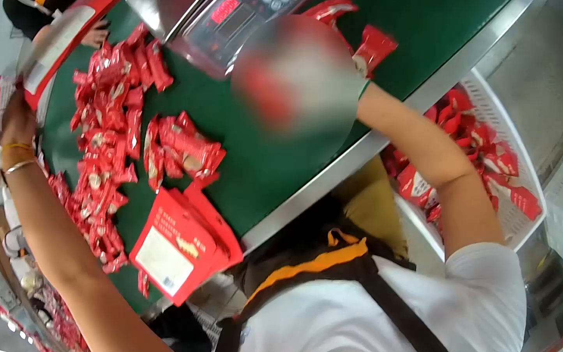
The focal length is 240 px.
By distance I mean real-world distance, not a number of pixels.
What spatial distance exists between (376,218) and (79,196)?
0.943 meters

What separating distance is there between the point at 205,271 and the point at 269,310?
1.184 ft

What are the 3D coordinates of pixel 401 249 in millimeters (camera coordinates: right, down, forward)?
(292, 172, 509)

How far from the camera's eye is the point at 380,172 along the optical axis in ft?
1.791

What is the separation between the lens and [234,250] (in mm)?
496

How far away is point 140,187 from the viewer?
1.829ft

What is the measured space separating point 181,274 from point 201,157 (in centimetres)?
35.2

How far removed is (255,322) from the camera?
0.765 ft

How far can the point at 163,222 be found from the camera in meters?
0.545

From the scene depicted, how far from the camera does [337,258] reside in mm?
288

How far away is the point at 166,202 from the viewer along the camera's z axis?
1.735 feet

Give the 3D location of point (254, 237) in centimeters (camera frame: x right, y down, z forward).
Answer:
(-5.7, 13.0, 49.6)

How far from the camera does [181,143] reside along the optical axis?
43.0cm

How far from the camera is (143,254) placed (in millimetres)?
587

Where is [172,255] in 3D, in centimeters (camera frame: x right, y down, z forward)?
(-29.0, 21.1, 56.6)
